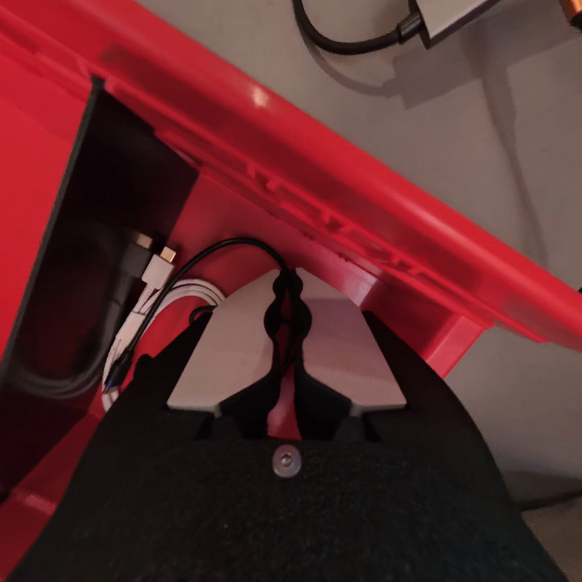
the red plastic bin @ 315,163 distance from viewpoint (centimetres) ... 4.3
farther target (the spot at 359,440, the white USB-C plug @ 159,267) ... white USB-C plug @ 159,267
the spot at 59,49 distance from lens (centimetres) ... 6.0
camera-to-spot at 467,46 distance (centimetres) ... 12.0
